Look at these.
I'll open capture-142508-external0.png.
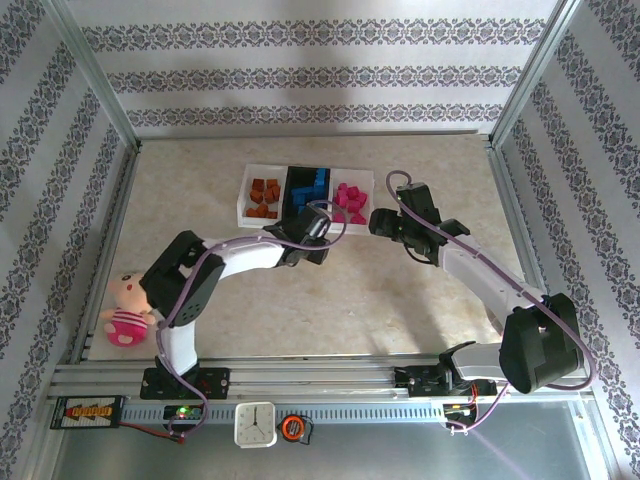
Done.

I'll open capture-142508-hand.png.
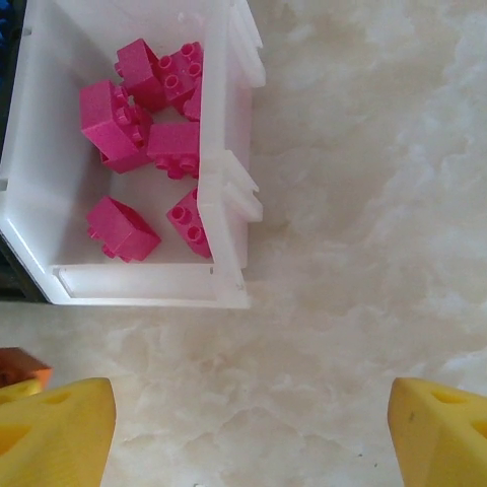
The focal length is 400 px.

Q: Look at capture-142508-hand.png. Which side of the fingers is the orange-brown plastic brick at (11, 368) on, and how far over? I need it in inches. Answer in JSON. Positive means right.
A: {"right_in": -5.4}
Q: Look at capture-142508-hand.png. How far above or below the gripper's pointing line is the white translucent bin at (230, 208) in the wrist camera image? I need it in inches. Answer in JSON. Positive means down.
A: {"down_in": -0.3}
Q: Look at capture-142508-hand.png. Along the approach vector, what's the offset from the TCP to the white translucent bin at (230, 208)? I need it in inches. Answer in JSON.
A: {"result_in": 4.2}
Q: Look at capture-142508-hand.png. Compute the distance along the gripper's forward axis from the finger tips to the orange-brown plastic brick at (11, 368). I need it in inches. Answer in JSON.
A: {"result_in": 4.2}
